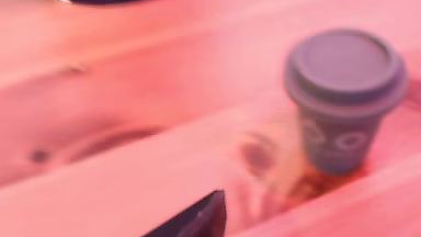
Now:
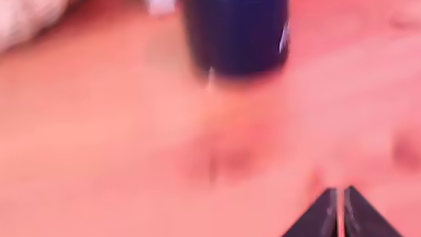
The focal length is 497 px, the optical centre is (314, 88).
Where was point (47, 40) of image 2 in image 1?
out of view
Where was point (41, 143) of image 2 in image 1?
out of view
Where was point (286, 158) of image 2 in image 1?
[199, 109]
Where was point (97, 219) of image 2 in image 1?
out of view
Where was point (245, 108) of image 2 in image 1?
[125, 31]
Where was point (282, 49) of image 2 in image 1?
out of view
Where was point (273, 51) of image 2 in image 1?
out of view
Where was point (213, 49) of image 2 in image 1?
out of view
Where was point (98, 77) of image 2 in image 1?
out of view
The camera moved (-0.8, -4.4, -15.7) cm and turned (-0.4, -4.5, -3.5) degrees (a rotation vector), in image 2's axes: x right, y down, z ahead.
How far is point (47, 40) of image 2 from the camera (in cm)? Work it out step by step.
In image 1: out of view, so can't triangulate
Depth by eye ≈ 41.0 cm
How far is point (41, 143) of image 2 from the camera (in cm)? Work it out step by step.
In image 1: out of view, so can't triangulate
Depth by eye ≈ 34.1 cm
